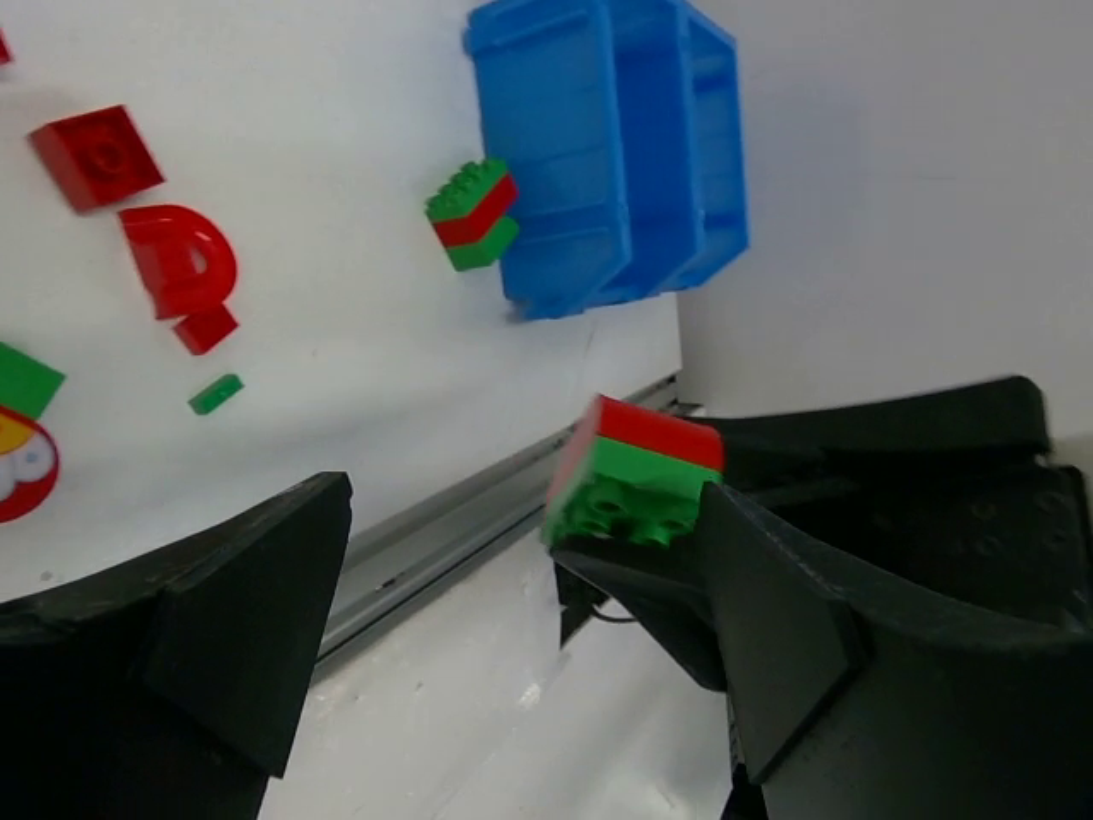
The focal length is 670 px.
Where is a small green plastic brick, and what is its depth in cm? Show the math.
Location: (226, 385)
Edge pixels: (194, 411), (239, 377)
Span in the image = √((239 − 194)² + (411 − 377)²) = 56 px
True span ≈ 2.6 cm
Distance = focal length × true span ÷ span in the image = 670 × 2.6 ÷ 56 = 31.1 cm
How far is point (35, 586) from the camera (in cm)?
26.0
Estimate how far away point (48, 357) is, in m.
0.26
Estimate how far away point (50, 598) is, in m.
0.08
